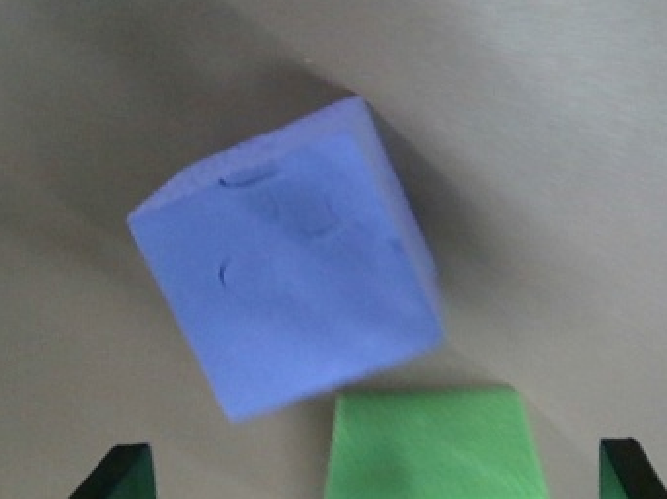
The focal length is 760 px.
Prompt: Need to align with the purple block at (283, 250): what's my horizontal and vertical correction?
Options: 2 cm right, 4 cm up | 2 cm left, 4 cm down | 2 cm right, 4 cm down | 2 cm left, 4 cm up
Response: 2 cm left, 4 cm up

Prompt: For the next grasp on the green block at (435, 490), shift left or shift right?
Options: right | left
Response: right

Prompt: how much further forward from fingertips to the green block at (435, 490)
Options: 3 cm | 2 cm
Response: 3 cm

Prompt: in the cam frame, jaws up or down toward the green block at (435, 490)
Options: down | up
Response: down

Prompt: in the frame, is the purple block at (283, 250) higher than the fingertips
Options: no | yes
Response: yes

